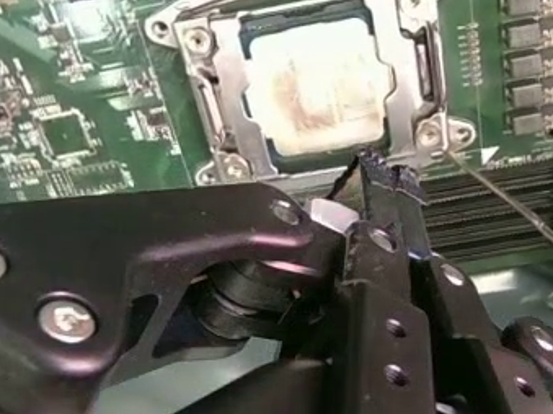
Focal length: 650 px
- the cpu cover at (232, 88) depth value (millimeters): 218
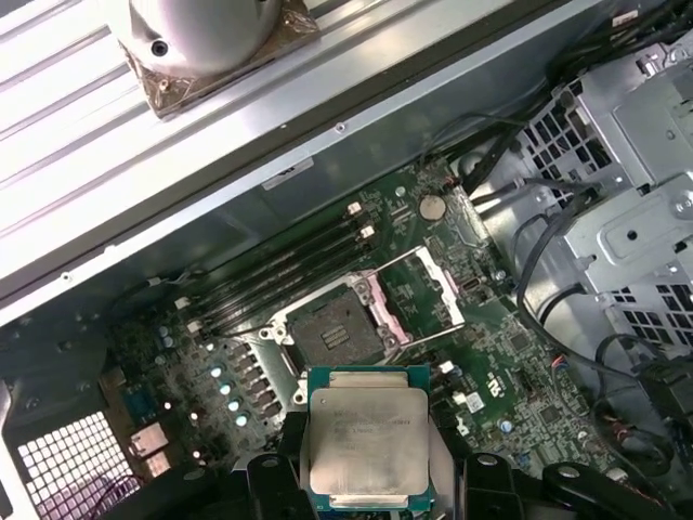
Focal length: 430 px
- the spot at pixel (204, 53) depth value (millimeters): 339
